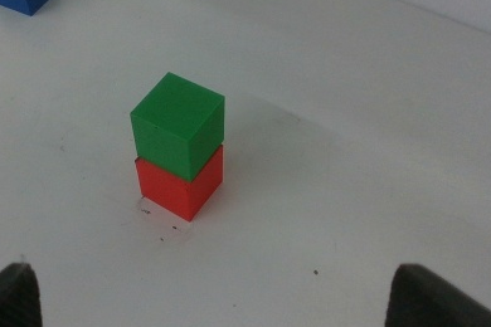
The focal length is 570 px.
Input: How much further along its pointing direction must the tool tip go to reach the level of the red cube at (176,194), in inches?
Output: 12.3 in
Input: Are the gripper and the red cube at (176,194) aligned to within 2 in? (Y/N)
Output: N
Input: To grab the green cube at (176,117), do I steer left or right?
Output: Left
